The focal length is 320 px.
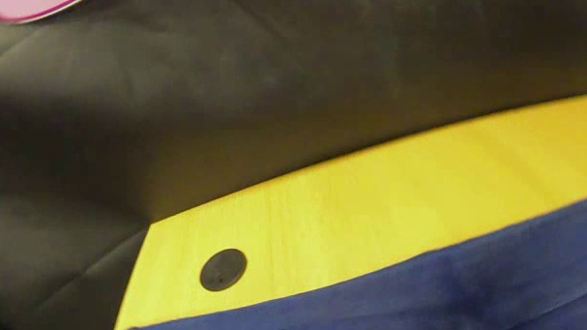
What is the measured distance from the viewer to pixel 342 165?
303mm

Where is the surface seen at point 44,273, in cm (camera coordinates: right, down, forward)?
(-33.9, 14.0, 29.3)

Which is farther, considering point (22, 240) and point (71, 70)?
point (22, 240)

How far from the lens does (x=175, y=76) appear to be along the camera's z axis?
0.242m

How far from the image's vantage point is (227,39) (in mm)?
234

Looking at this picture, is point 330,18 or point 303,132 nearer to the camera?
point 330,18

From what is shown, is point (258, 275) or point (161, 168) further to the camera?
point (161, 168)

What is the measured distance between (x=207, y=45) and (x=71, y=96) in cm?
13.3

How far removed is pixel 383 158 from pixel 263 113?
0.397ft

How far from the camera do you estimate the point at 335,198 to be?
0.871 feet

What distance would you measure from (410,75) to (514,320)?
0.806 ft

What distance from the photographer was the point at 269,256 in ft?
0.779

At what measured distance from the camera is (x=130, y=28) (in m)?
0.210

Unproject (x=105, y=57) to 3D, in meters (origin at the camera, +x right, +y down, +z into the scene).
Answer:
(-0.155, -0.117, 0.218)

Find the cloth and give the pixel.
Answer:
(484, 308)

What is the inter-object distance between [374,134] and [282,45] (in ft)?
0.434

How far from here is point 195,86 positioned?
250 mm

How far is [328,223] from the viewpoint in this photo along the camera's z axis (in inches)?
9.59
